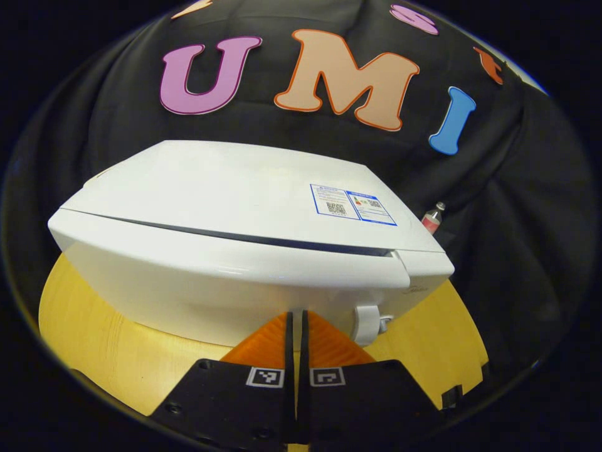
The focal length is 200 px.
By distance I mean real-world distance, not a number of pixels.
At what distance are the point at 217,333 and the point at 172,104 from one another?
587mm

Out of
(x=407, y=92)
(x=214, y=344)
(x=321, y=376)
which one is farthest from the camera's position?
(x=407, y=92)

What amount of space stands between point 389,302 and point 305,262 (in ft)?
0.28

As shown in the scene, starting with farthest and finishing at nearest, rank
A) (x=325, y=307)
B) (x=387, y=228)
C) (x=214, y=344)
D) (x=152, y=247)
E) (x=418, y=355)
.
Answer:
(x=418, y=355), (x=214, y=344), (x=387, y=228), (x=325, y=307), (x=152, y=247)

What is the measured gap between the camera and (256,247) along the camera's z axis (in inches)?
4.52

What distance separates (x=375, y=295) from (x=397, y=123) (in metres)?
0.52

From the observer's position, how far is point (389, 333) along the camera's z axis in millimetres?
309

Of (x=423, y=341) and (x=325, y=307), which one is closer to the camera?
(x=325, y=307)

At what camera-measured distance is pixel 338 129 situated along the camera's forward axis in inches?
17.46

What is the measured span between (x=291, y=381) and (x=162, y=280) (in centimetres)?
10.1

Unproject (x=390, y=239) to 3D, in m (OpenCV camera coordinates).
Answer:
(0.073, 0.012, 0.151)

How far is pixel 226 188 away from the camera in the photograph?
0.16m

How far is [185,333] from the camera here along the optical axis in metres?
0.18

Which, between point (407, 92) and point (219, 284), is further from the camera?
point (407, 92)

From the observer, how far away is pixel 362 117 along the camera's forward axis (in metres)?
0.42

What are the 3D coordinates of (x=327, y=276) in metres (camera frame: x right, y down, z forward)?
(0.015, 0.033, 0.110)

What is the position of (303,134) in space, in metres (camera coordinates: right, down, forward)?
(0.006, -0.257, 0.451)

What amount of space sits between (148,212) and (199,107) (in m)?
0.45

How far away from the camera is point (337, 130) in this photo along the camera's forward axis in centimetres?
44.6

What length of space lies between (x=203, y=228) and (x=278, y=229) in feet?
0.16

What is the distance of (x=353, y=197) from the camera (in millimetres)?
199

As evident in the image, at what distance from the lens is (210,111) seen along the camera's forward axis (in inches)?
15.26

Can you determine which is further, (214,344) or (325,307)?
(214,344)
